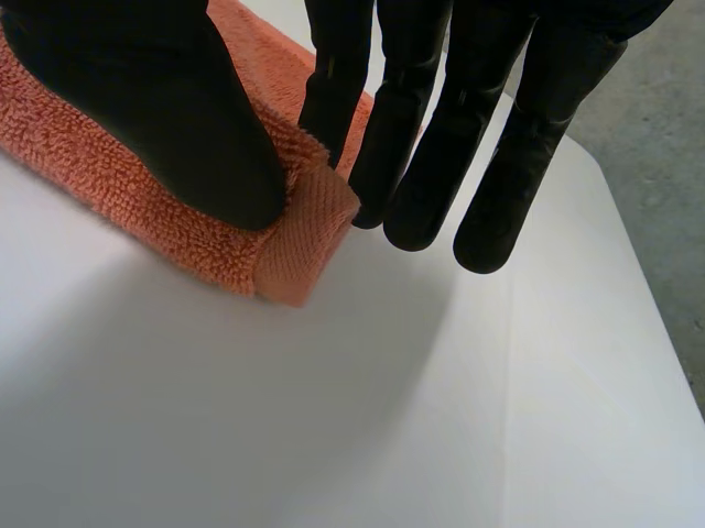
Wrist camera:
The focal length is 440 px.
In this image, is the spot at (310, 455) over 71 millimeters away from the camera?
Yes
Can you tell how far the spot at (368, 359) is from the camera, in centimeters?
It's about 13.6 centimeters away.
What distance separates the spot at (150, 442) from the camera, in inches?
3.7 inches, roughly.
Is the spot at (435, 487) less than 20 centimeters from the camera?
Yes
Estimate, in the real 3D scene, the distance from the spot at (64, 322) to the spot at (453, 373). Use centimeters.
About 11.7 centimeters, straight-line.
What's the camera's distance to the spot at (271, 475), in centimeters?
Roughly 10.2 centimeters.
